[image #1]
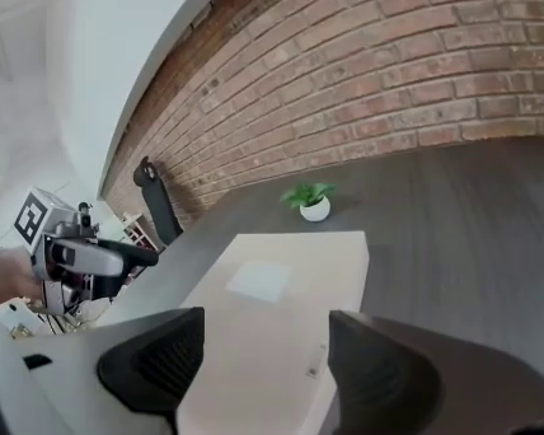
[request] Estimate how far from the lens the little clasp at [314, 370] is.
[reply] about 13.4cm
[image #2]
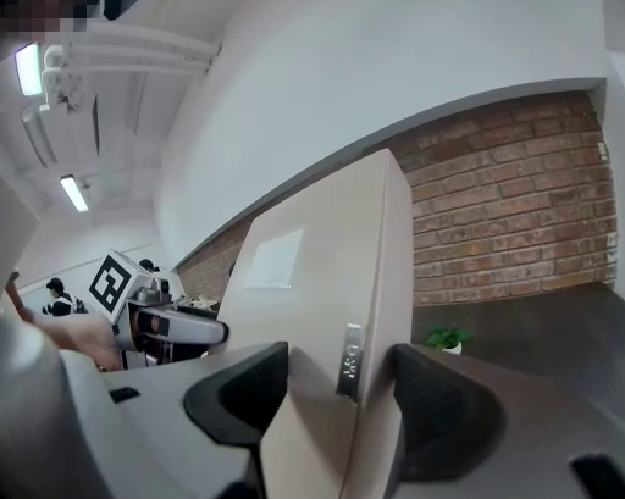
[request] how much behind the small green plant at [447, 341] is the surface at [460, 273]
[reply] about 19.5cm
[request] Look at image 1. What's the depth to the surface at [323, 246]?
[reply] about 25.6cm
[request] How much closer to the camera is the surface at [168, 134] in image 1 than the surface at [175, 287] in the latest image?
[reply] 249.1cm
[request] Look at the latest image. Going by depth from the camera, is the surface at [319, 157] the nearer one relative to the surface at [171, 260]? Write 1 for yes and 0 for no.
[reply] 1
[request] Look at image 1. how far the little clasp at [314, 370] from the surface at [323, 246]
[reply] about 15.5cm
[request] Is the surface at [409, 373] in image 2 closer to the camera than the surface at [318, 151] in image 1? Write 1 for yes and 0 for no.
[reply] 1
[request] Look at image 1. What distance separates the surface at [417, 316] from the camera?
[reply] about 17.5cm
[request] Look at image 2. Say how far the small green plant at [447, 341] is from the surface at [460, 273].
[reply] about 32.1cm
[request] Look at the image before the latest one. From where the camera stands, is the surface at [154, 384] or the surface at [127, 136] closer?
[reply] the surface at [154, 384]
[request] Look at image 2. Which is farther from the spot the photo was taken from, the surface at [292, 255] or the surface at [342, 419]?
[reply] the surface at [292, 255]
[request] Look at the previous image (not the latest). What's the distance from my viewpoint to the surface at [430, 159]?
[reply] about 39.1cm
